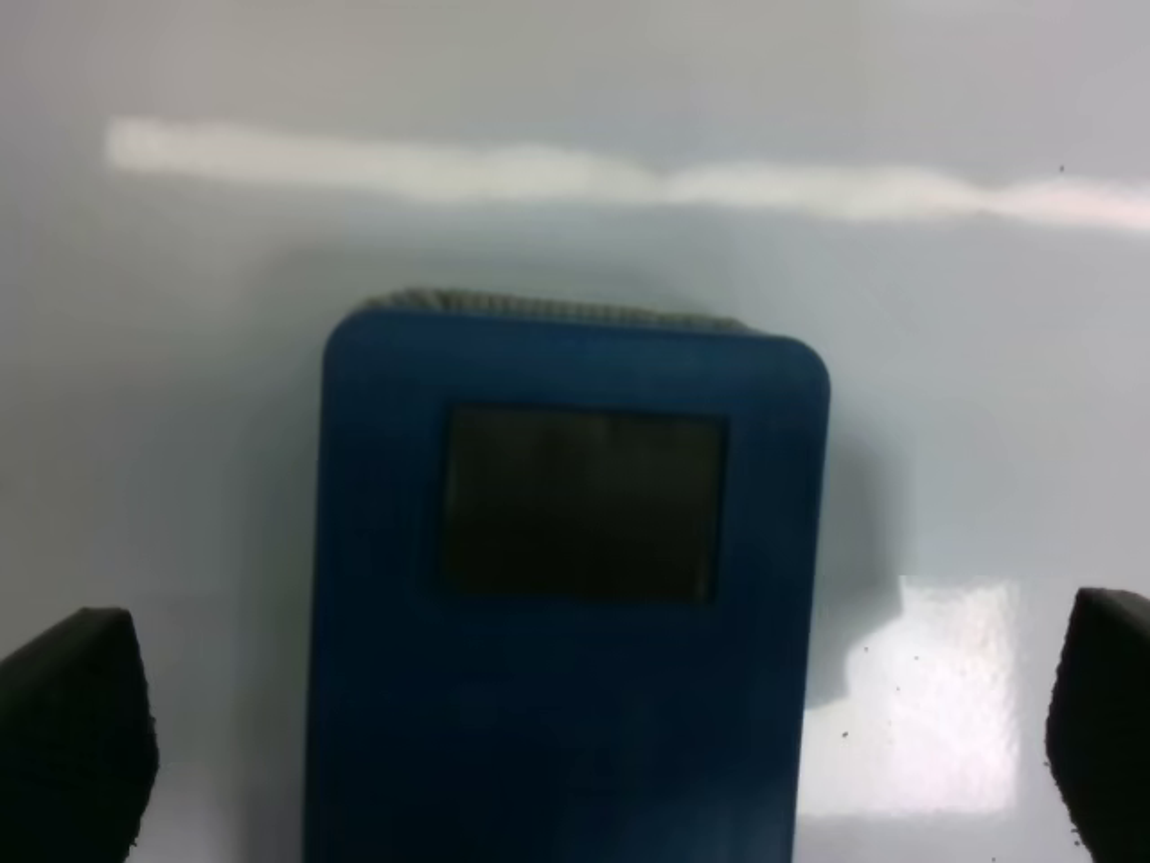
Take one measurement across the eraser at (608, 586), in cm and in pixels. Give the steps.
Actual span: about 5.1 cm
Opposite edges: (316, 574), (811, 595)
Span in the image = sqrt((811 - 316)^2 + (595 - 574)^2) = 495 px
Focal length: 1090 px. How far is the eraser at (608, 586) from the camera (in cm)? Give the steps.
Distance from the camera = focal length * actual span / span in the image = 1090 * 5.1 / 495 = 11.2 cm
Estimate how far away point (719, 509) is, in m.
0.113
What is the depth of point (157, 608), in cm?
13.2
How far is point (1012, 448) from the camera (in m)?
0.143
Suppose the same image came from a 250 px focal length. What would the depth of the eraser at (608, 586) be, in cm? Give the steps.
Distance from the camera = focal length * actual span / span in the image = 250 * 5.1 / 495 = 2.6 cm
